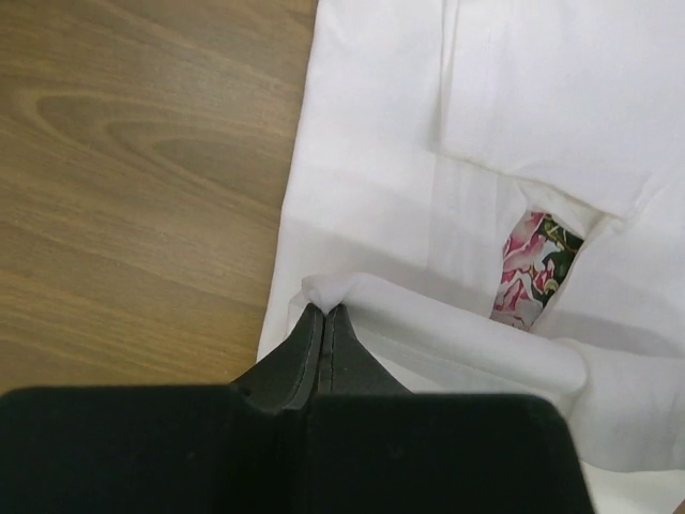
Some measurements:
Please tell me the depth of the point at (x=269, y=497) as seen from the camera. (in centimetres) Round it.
5 centimeters
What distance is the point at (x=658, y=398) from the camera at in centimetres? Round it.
17 centimeters
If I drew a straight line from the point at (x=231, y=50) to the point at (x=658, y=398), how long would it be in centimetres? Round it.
23 centimeters
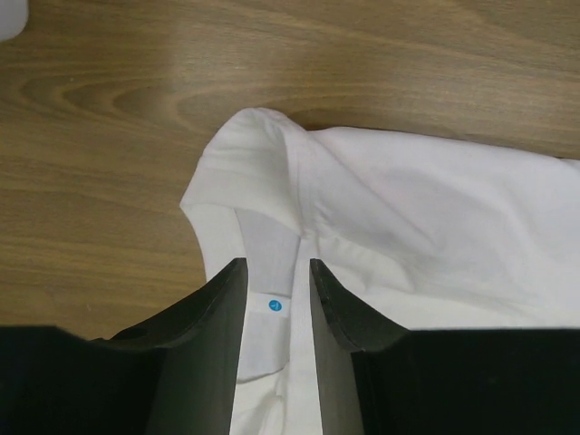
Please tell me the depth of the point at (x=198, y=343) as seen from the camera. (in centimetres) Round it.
7 centimeters
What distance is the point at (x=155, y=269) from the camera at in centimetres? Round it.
23 centimeters
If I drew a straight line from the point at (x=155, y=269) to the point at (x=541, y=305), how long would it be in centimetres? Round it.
25 centimeters
